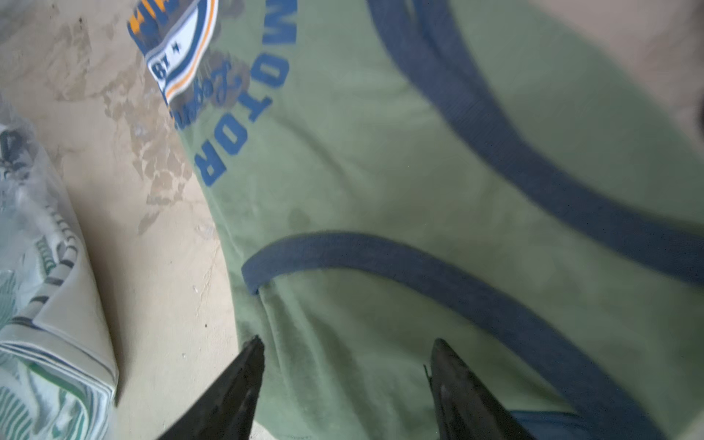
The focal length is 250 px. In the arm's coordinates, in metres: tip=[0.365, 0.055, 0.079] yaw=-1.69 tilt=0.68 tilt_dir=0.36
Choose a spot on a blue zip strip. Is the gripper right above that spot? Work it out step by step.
Blue zip strip: at (617, 419)
Spot straight below the gripper: (383, 320)
Gap right in the image ~ 0.100 m
Gap up in the image ~ -0.024 m
Image right, in the arm's axes = (cos(yaw), sin(yaw)) = (cos(-1.69), sin(-1.69)) = (-0.119, -0.993)
Image up, in the arm's axes = (-sin(yaw), cos(yaw)) = (0.993, -0.119)
Move = gap right * image right + gap up * image up = 0.100 * (-0.119, -0.993) + (-0.024) * (0.993, -0.119) = (-0.036, -0.096) m
New position = tip + move = (0.365, 0.055) + (-0.036, -0.096) = (0.329, -0.041) m
Distance to move = sqrt((-0.036)**2 + (-0.096)**2) = 0.103 m
Lined up (within 0.02 m)? 0.103 >= 0.02, so no
